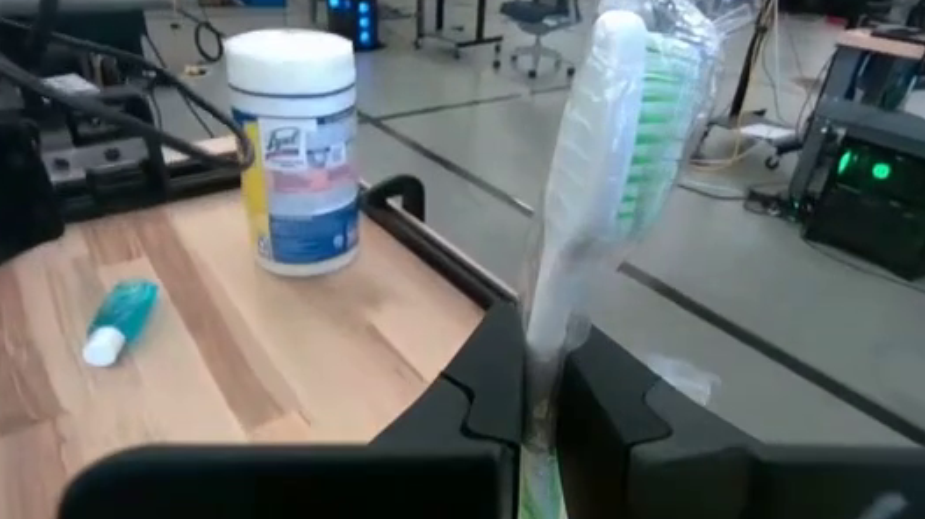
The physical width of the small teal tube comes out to 4 centimeters.
